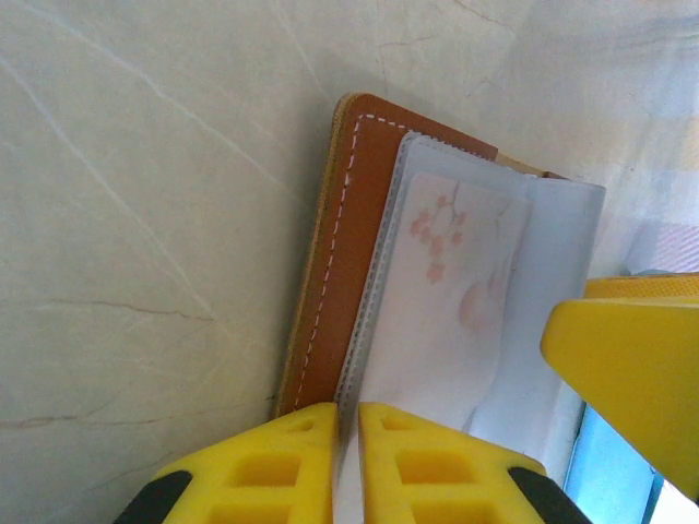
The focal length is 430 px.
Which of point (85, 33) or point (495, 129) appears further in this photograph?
point (495, 129)

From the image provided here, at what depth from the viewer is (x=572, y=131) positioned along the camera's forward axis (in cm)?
16.4

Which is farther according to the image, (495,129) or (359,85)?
(495,129)

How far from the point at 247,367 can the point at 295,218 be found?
2.9 centimetres

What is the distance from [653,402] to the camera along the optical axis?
7.9 cm

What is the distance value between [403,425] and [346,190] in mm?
44

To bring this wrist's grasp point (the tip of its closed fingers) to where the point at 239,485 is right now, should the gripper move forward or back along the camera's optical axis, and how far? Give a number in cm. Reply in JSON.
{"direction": "back", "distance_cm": 2.7}

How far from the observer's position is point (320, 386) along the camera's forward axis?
3.40 inches

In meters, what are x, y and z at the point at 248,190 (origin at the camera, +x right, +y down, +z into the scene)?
(-0.016, -0.012, 0.072)

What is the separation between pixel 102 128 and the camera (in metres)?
0.06

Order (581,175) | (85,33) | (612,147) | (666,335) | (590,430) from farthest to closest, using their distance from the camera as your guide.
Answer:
(590,430)
(612,147)
(581,175)
(666,335)
(85,33)

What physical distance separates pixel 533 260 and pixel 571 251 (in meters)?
0.01

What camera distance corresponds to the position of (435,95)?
3.97 inches

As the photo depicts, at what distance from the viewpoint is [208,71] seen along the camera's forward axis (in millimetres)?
63

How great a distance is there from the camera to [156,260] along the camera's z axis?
2.52 inches

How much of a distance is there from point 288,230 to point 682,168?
384 mm

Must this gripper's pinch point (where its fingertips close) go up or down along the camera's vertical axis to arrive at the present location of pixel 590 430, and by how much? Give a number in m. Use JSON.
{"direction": "down", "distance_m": 0.070}

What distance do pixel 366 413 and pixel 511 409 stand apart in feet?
0.26

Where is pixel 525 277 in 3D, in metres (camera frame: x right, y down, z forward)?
(0.055, 0.004, 0.129)

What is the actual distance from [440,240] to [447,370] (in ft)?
0.12

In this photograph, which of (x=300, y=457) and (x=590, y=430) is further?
(x=590, y=430)

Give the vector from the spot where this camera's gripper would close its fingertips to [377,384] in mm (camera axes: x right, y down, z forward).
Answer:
(7, -8, 2)

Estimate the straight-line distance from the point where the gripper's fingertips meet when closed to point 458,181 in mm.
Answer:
59

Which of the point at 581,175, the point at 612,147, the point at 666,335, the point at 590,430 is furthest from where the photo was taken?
the point at 590,430

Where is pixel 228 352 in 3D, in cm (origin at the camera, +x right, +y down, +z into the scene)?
(-2.0, 1.6, 7.6)

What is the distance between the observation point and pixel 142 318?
0.06m

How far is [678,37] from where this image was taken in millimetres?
243
